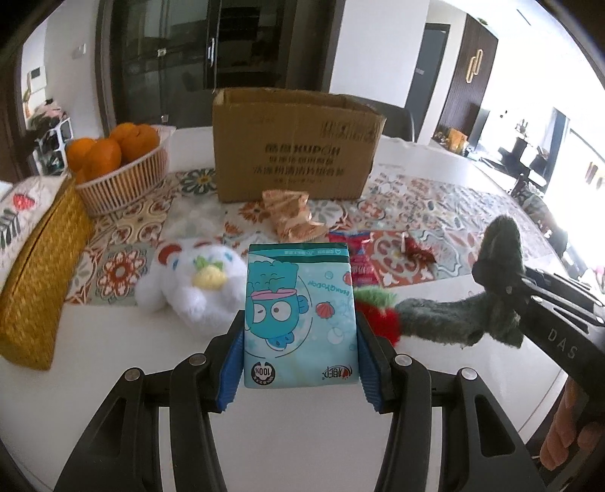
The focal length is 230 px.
gripper opening for the light-blue tissue pack: 49 millimeters
the pink packet distance from viewpoint: 254 millimeters
farther from viewpoint the light-blue tissue pack vs the white plush toy: the white plush toy
lens-to-open cardboard box distance: 285 millimeters
